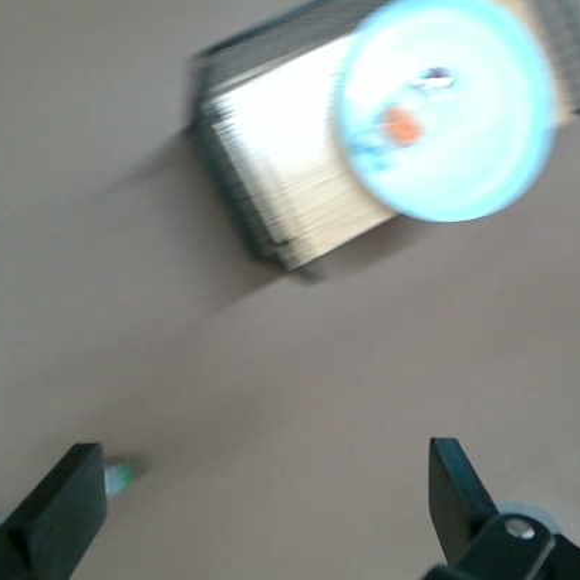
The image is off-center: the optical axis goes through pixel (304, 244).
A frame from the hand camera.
<question>With axes x right, y down, z forward, give the vector in m that goes from the camera to the button.</question>
<answer>[0.077, -0.093, 0.432]</answer>
